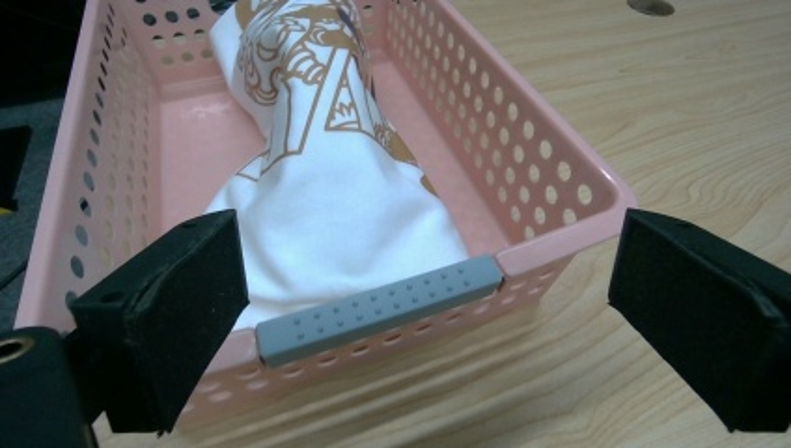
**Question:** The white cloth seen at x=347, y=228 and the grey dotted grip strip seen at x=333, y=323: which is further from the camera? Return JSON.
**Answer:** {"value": "white cloth"}

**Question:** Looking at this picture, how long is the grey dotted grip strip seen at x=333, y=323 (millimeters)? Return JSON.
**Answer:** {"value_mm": 78}

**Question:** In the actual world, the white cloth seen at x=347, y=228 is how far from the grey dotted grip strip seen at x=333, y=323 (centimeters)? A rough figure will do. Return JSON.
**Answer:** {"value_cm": 6}

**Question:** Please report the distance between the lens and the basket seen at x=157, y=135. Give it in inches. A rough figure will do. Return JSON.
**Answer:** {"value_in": 11}

